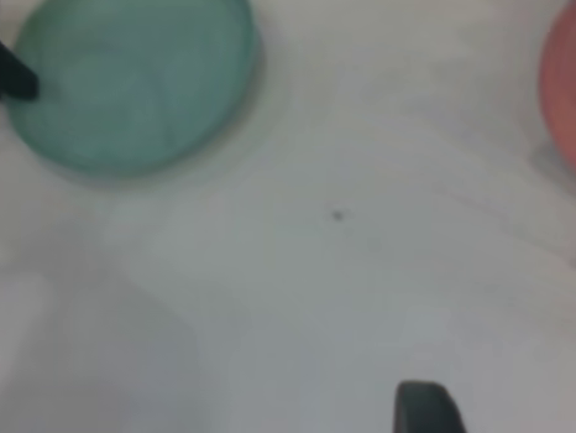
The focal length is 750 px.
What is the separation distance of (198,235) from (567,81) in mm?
249

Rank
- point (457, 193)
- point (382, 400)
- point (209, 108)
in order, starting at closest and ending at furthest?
point (382, 400), point (457, 193), point (209, 108)

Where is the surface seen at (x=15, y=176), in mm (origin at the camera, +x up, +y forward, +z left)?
(31, 567, 207)

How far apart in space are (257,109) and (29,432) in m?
0.273

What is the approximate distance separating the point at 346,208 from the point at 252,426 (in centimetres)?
15.6

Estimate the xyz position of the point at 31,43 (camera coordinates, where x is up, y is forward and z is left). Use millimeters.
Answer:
(139, 606, 207)

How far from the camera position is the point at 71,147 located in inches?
22.02

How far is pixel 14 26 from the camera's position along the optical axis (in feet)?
2.103

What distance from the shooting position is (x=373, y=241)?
48.9cm

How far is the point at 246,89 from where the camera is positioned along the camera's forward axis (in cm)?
56.6

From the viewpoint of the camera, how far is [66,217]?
0.541m

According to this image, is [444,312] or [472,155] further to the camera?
[472,155]

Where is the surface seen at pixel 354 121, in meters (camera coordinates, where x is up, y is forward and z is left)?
(0.067, 0.537, -0.046)

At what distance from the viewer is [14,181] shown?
0.565m

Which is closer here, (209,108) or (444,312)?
(444,312)

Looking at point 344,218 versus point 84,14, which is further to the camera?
point 84,14

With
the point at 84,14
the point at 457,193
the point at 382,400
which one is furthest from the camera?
the point at 84,14

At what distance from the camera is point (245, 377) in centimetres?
45.9

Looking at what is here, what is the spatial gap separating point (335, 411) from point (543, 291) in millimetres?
142

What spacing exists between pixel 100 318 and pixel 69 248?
63 mm

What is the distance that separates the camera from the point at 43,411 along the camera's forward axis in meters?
0.470

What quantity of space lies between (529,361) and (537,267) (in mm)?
60

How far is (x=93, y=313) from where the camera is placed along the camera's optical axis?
0.499 m
